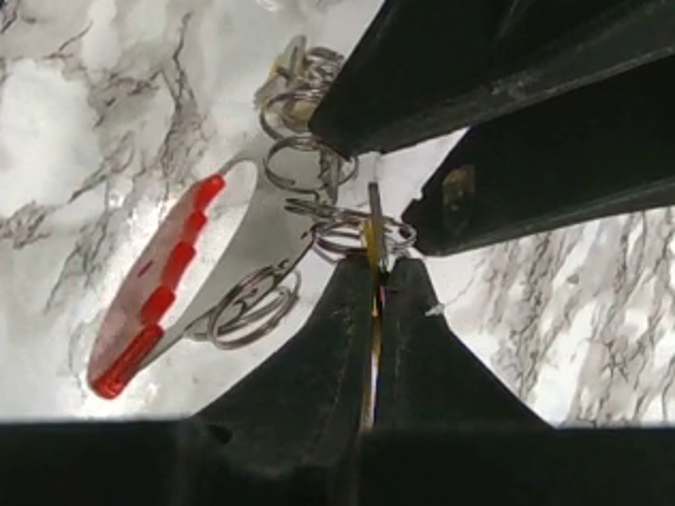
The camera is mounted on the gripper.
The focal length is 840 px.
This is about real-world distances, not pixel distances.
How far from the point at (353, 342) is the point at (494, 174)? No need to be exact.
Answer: 0.08 meters.
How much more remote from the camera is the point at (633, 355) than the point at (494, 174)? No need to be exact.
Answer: 0.25 meters.
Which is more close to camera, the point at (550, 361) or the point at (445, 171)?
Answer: The point at (445, 171).
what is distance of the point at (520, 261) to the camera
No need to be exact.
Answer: 0.39 meters.
